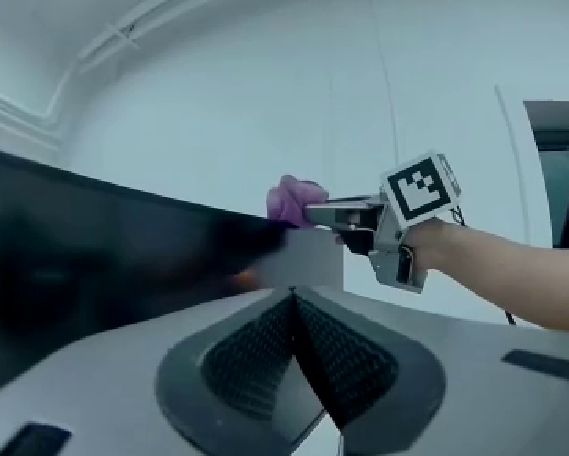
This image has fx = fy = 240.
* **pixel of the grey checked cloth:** No grey checked cloth in view.
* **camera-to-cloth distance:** 35.3 cm.
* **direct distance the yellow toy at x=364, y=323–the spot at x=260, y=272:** Yellow toy not found.
